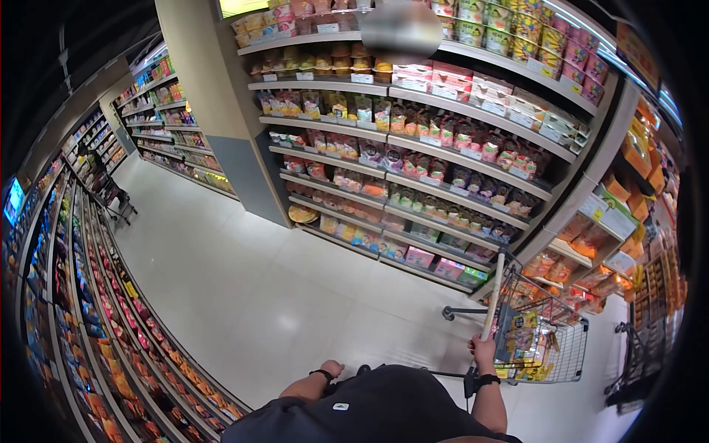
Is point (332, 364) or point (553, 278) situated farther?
point (553, 278)

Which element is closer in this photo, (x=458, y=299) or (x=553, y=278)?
(x=553, y=278)

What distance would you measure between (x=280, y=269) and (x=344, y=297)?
567 mm

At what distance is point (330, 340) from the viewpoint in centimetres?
148.8

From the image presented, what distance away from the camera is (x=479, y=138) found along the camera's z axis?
2.468 feet

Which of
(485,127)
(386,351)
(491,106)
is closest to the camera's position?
(491,106)

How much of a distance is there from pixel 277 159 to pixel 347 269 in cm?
97.8

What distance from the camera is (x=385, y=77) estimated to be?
725 millimetres

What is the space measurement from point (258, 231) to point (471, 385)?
1952mm

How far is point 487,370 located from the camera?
45.5cm

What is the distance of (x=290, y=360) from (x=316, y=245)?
0.963 metres

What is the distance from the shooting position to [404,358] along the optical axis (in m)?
1.342

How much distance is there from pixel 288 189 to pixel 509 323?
66.54 inches

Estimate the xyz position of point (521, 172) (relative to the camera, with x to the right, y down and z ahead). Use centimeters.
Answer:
(71.5, -20.9, 72.4)

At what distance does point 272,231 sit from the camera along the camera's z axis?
197.3 cm

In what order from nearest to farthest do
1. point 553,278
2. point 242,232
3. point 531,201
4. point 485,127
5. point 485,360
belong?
1. point 485,360
2. point 485,127
3. point 531,201
4. point 553,278
5. point 242,232

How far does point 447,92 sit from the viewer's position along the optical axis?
0.653 meters

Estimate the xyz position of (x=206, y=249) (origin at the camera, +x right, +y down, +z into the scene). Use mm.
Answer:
(-1436, 270, 1972)

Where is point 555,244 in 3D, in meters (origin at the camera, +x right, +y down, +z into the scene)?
(1.025, 0.106, 0.768)

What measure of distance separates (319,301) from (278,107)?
136.7 cm

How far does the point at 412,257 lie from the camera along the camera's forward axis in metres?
1.556

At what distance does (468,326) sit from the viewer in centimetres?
139.8

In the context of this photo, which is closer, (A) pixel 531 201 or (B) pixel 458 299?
(A) pixel 531 201
